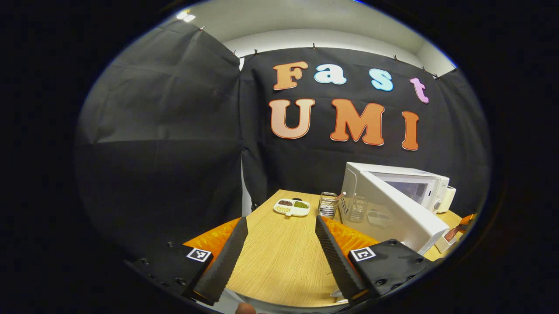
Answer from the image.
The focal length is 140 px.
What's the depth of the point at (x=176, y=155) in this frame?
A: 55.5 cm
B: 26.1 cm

A

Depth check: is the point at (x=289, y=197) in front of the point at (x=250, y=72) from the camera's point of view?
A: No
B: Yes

B

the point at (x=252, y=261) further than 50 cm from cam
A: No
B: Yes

A

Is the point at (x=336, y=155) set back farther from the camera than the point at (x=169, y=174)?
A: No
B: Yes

B

